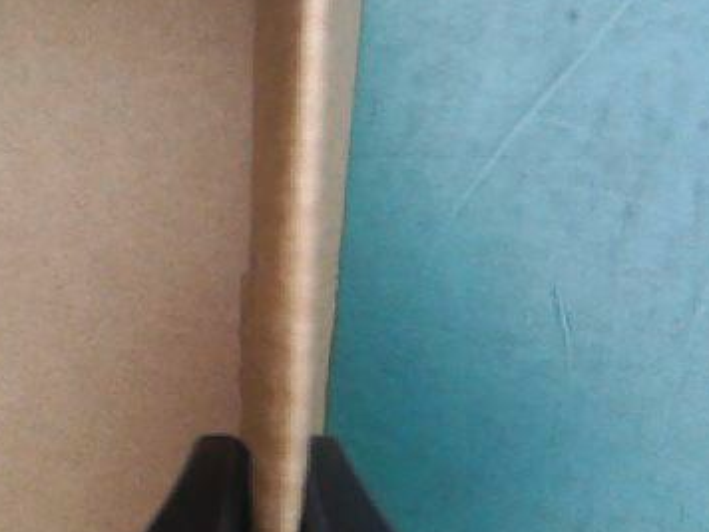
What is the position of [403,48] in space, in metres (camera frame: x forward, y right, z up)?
(0.179, 0.009, 0.039)

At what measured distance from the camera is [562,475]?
0.182 metres

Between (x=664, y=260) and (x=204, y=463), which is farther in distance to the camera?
(x=664, y=260)

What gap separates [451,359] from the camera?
182 millimetres

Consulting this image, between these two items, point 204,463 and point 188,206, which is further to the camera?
point 188,206

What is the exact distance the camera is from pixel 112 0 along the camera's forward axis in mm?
168

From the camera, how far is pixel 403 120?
0.180 metres

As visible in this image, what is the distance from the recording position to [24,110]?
0.171 metres

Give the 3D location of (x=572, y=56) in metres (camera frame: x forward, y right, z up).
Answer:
(0.178, 0.038, 0.037)

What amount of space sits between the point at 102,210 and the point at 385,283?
2.10 inches

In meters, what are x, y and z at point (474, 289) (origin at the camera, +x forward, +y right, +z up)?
(0.181, 0.022, -0.004)

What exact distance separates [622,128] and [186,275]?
81 millimetres

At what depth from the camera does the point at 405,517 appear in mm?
184

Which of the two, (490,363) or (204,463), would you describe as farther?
(490,363)

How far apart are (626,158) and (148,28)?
8.7 cm

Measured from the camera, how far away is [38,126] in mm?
172

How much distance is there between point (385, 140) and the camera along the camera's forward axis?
0.180 metres

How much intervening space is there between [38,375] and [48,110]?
0.049 metres

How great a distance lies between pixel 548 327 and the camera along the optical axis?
0.594ft

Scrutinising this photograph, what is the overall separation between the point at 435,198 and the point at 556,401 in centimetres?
4.2

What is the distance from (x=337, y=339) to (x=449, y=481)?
0.033 m
